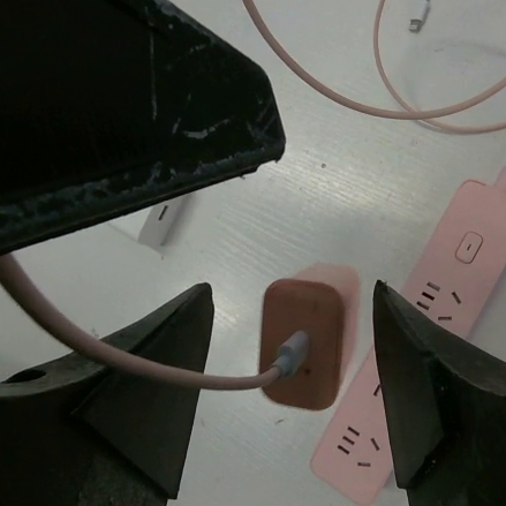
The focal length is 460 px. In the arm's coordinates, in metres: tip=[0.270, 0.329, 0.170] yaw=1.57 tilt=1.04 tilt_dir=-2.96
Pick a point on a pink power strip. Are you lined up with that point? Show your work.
Pink power strip: pixel (475, 239)
Going straight down, the gripper lands at: (290, 295)
Error right in the image: about 0.065 m
Error up in the image: about 0.034 m
Image right, in the arm's axes = (cos(yaw), sin(yaw)) = (cos(1.57), sin(1.57)) = (0.001, 1.000)
Image up, in the arm's axes = (-sin(yaw), cos(yaw)) = (-1.000, 0.001)
Move = error right * image right + error up * image up = 0.065 * (0.001, 1.000) + 0.034 * (-1.000, 0.001) = (-0.034, 0.065) m
Target = tip + move = (0.270, 0.329) + (-0.034, 0.065) = (0.236, 0.394) m
Length of the move = sqrt((-0.034)^2 + 0.065^2) = 0.073 m
Lined up (within 0.02 m)? 0.073 >= 0.02, so no
